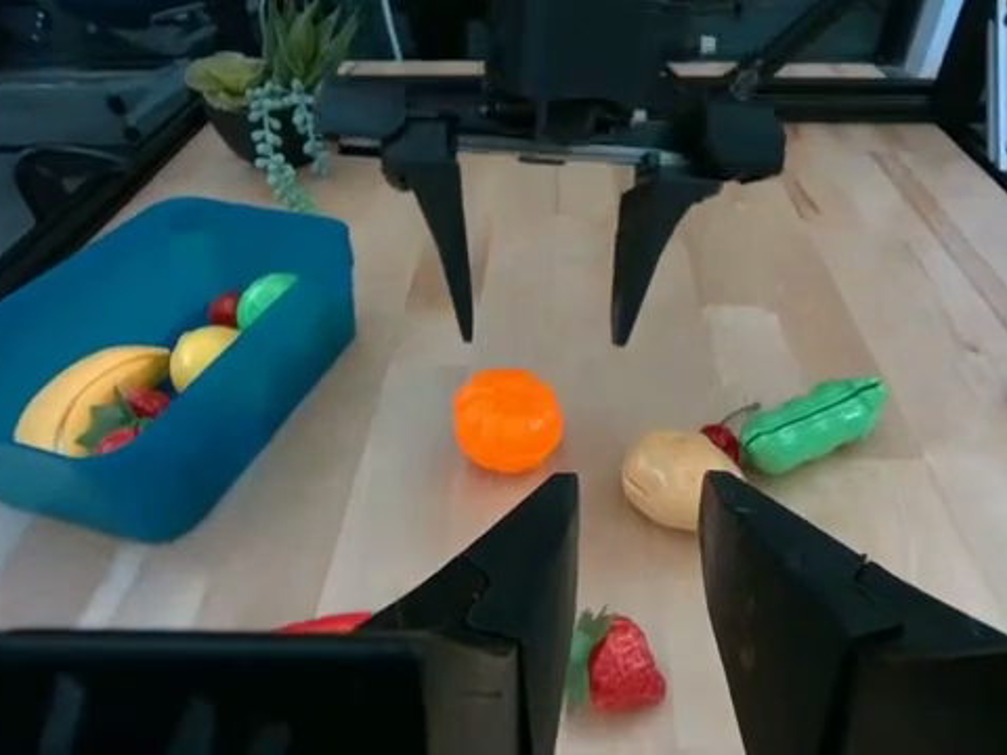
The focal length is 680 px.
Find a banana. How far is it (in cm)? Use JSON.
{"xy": [126, 368], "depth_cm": 33.8}
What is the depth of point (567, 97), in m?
0.224
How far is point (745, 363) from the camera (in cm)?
39.0
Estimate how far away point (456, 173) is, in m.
0.257
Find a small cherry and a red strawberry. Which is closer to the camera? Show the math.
Small cherry: at (720, 433), depth: about 32.3 cm
Red strawberry: at (617, 678), depth: about 23.2 cm
Comparison: 23.2 < 32.3
Closer: red strawberry
